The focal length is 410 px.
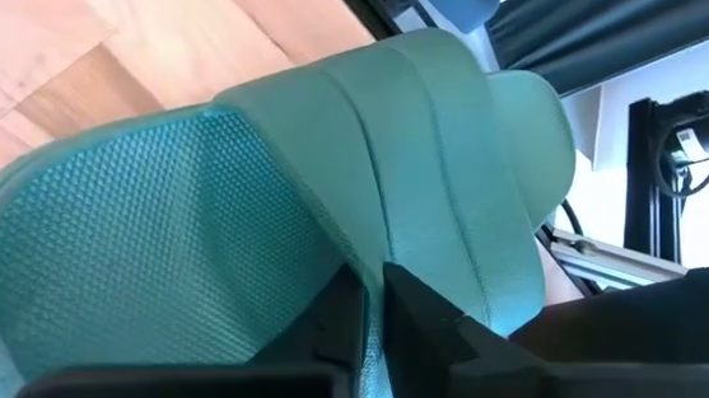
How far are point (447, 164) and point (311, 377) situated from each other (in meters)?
0.107

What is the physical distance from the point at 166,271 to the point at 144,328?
1.4 cm

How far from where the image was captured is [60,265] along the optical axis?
0.086 m

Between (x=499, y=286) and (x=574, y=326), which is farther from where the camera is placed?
(x=574, y=326)

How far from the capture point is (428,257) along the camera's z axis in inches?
4.74

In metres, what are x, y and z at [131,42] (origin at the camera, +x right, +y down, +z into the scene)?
(-0.071, -0.049, 0.129)

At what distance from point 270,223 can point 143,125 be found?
0.041m

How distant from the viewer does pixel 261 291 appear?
4.38 inches

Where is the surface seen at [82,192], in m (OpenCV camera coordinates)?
(-0.061, -0.001, 0.090)

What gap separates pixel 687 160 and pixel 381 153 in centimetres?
40.2

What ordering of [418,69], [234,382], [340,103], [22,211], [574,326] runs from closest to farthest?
[234,382] → [22,211] → [340,103] → [418,69] → [574,326]

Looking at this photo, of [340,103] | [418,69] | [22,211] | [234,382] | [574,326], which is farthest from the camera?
[574,326]

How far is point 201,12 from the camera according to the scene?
147 mm

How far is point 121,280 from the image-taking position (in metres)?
0.093

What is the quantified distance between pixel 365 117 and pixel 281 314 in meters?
0.060

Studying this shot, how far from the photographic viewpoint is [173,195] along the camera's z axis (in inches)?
4.03

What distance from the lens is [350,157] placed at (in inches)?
4.38

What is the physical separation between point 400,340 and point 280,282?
0.148 feet

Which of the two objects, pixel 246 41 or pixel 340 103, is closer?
pixel 340 103

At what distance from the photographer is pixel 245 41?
6.17 inches

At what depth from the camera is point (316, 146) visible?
0.345ft

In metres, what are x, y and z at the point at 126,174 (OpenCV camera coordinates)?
(-0.054, -0.006, 0.096)

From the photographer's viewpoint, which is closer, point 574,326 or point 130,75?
point 130,75
